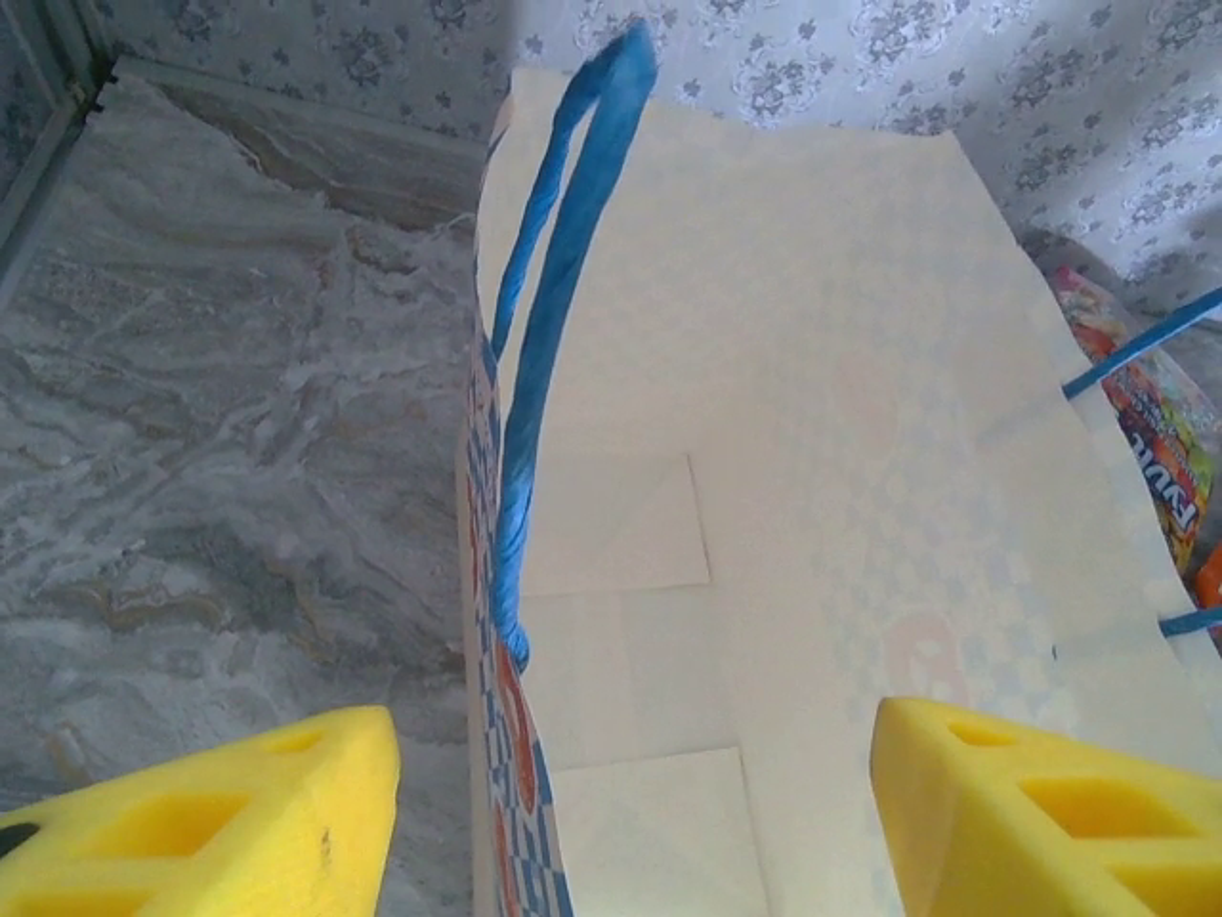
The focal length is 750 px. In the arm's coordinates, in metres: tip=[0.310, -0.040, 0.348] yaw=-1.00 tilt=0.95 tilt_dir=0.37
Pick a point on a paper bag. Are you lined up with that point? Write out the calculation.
Paper bag: at (825, 491)
Spot straight below the gripper: (451, 820)
Gap right in the image ≈ 0.165 m
Gap up in the image ≈ 0.153 m
Image right, in the arm's axes = (cos(yaw), sin(yaw)) = (cos(-1.00), sin(-1.00)) = (0.540, -0.841)
Image up, in the arm's axes = (-sin(yaw), cos(yaw)) = (0.841, 0.540)
Move = gap right · image right + gap up · image up = 0.165 · (0.540, -0.841) + 0.153 · (0.841, 0.540) = (0.218, -0.056) m
New position = tip + move = (0.310, -0.040) + (0.218, -0.056) = (0.528, -0.096) m
Distance to move = √(0.218² + (-0.056)²) = 0.225 m
Lined up (within 0.02 m)? 0.225 ≥ 0.02, so no
